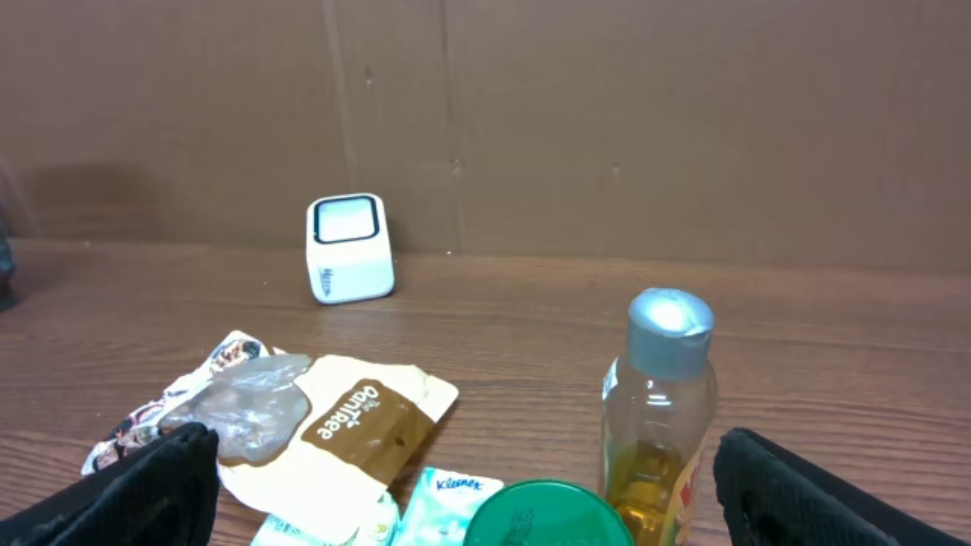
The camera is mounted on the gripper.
Prompt: What distance lies between the packet seen at (319, 483) and the tips of the gripper (centimetres)?
Response: 21 cm

